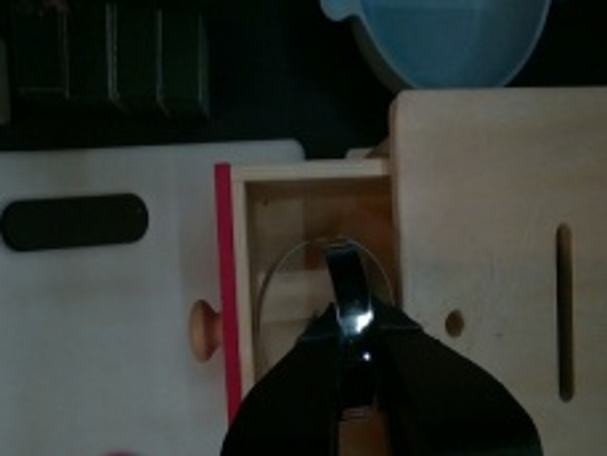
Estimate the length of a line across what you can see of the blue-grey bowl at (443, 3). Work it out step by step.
True size ≈ 12.7 cm
Edge pixels: (324, 13), (547, 13)
Size in the image = 547 - 324 = 223 px
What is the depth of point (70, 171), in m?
0.244
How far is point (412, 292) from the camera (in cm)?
17.0
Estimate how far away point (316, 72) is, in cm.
26.9
